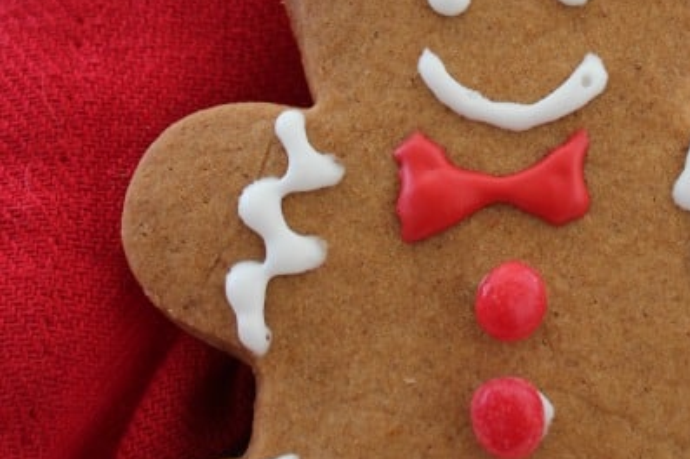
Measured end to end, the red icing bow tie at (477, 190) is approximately 0.021 m.
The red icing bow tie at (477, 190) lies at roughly 0.266 m from the camera.
